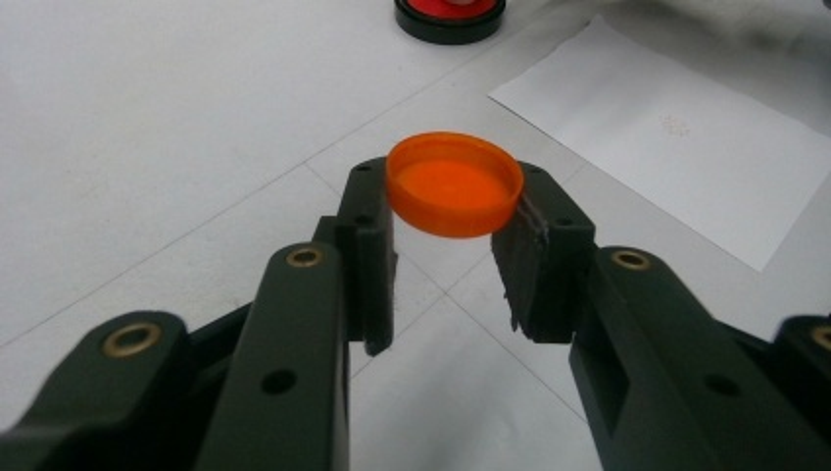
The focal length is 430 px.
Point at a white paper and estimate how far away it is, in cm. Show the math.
Position in the image: (728, 163)
Edge pixels: (556, 51), (800, 209)
Size in pixels = sqrt((800 - 556)**2 + (209 - 51)**2) = 291 px
True size ~ 14.6 cm
Distance from the camera = focal length * true size / size in pixels = 430 * 14.6 / 291 = 21.6 cm
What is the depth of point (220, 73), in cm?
23.4
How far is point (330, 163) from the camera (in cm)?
19.9
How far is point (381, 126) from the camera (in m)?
0.214
